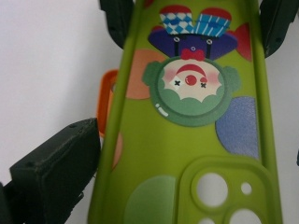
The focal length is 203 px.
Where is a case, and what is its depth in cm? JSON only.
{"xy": [184, 140], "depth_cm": 8.4}
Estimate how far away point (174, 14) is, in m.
0.11
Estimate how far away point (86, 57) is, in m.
0.24
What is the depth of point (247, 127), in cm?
8.6
